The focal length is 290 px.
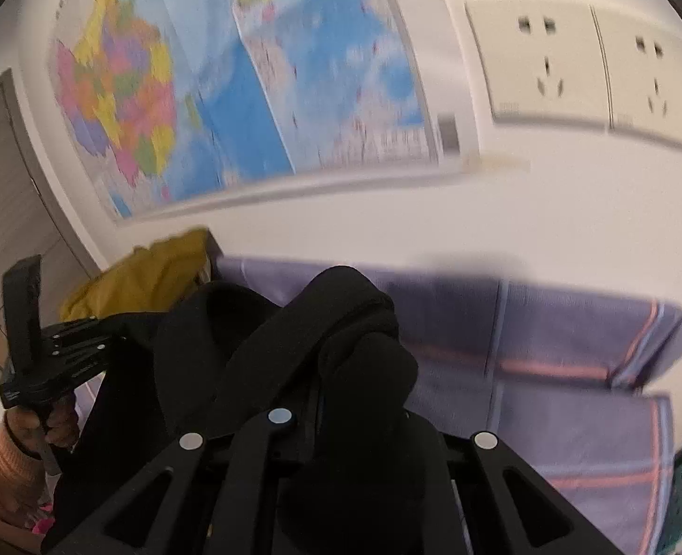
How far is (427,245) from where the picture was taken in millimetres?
233

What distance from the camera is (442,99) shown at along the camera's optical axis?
14.9 centimetres

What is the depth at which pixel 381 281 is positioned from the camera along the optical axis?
273 mm

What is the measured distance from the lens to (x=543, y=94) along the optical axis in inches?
4.38

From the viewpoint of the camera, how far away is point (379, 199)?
226 millimetres

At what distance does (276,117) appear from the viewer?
21.3 centimetres

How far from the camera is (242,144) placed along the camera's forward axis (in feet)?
0.82

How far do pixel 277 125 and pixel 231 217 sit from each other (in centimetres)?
15.8

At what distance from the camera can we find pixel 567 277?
178 mm

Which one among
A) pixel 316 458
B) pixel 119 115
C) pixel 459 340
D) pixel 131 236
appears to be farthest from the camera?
pixel 131 236

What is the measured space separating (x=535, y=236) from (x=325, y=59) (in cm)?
19.4

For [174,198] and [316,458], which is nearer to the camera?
[316,458]

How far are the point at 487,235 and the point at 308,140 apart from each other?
158mm

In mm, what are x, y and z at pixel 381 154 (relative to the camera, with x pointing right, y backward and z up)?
(30, -197, 90)

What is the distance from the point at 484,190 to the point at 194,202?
0.35 metres

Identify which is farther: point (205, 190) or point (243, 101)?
point (205, 190)

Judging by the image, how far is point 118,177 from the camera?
1.456ft

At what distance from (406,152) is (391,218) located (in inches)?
2.40

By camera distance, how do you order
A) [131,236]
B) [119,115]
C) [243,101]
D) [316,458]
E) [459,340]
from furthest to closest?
[131,236], [119,115], [459,340], [243,101], [316,458]

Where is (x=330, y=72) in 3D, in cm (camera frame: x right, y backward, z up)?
(-0.7, -16.7, 14.3)

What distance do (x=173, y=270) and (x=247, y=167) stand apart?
189 mm

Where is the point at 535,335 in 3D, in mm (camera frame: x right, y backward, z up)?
(170, -208, -49)
